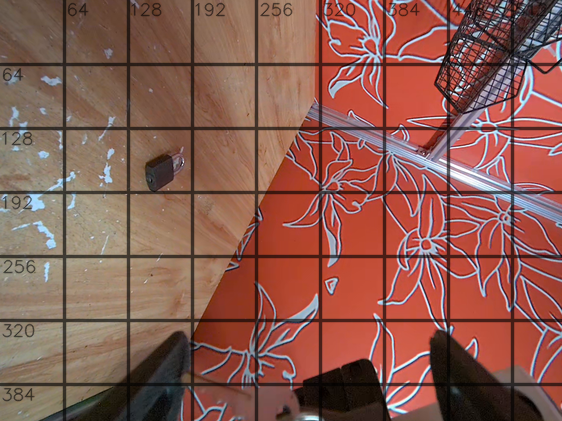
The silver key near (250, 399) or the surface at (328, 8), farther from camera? surface at (328, 8)
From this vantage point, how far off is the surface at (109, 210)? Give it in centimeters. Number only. 28.5
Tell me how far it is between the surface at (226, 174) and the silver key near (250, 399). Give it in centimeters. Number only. 40.8
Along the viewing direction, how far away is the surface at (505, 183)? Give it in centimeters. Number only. 70.1
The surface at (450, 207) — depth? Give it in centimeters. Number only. 73.0
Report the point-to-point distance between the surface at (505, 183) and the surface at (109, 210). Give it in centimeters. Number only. 91.7
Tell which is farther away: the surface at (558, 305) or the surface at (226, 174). surface at (558, 305)
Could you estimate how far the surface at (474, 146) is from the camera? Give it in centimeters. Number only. 65.0
